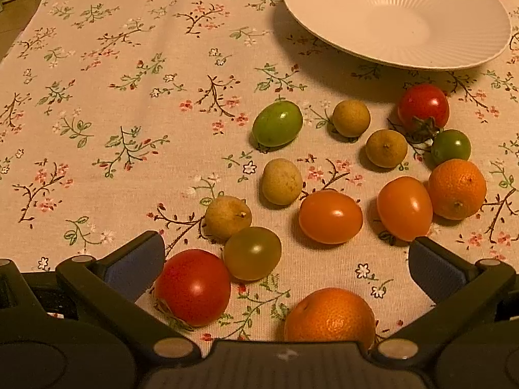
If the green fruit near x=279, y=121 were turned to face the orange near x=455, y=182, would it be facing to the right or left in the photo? Right.
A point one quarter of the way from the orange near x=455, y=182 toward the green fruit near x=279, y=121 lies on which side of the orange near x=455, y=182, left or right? Left.
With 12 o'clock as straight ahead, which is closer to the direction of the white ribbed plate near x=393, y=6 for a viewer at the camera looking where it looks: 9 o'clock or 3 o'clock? 3 o'clock.
